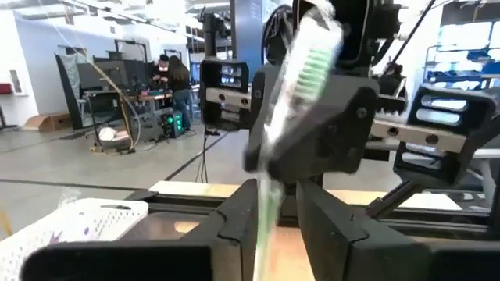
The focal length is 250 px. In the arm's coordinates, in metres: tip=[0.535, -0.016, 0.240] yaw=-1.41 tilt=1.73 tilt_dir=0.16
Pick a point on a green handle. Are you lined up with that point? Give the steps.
Green handle: pixel (269, 198)
Where the gripper would land if it went straight down: (275, 187)
Gap right in the picture ~ -0.003 m
Gap up in the picture ~ 0.007 m, ignoring height (the point only appears below the landing spot because of the viewpoint)
Picture right, in the arm's axes = (cos(yaw), sin(yaw)) = (cos(-1.41), sin(-1.41)) = (0.160, -0.987)
Picture up, in the arm's axes = (-sin(yaw), cos(yaw)) = (0.987, 0.160)
Move = gap right * picture right + gap up * picture up = -0.003 * (0.160, -0.987) + 0.007 * (0.987, 0.160) = (0.006, 0.004) m
Goal = tip + move = (0.535, -0.016) + (0.006, 0.004) = (0.541, -0.012) m
Length of the move = sqrt(0.006**2 + 0.004**2) = 0.007 m
Lined up (within 0.02 m)? 0.007 < 0.02, so yes
